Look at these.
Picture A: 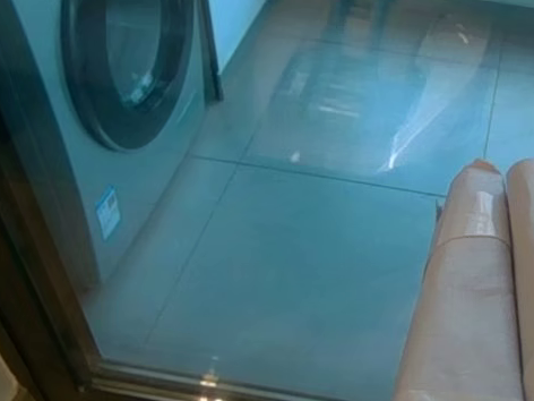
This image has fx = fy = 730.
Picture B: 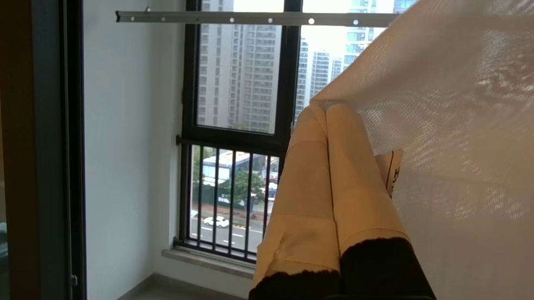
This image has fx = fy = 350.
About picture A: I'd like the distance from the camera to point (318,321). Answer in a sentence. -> Along the camera's viewing axis, point (318,321) is 112.3 centimeters out.
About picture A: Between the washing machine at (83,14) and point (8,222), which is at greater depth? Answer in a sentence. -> Of the washing machine at (83,14) and point (8,222), the more remote from the camera is point (8,222).
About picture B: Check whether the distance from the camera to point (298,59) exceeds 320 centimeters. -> no
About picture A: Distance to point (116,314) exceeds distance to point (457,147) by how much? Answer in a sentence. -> The range offset of point (116,314) beyond point (457,147) is 44.9 centimeters.
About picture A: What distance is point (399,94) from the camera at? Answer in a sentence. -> Seen from the camera, point (399,94) lies at a depth of 80.4 centimeters.
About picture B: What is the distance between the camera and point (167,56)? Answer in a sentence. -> Along the camera's viewing axis, point (167,56) is 231.4 centimeters out.
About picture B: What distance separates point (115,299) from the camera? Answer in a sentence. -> The camera is separated from point (115,299) by 241.7 centimeters.
